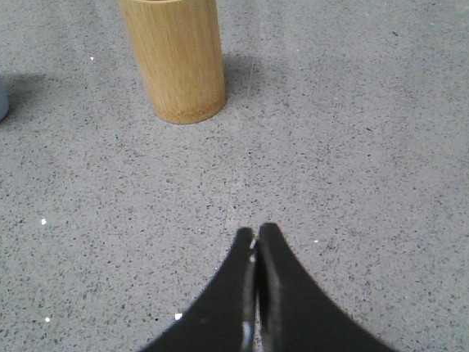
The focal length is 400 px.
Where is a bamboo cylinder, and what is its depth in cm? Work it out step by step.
Location: (187, 16)
Opposite edges: (132, 46), (219, 35)
Apparent size = √((219 - 132)² + (46 - 35)²) = 88 px
Real size ≈ 7.4 cm
Distance from the camera = focal length · real size / apparent size = 400 · 7.4 / 88 = 33.6 cm
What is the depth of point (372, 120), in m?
0.40
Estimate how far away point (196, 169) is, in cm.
35.8
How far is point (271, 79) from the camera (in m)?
0.44
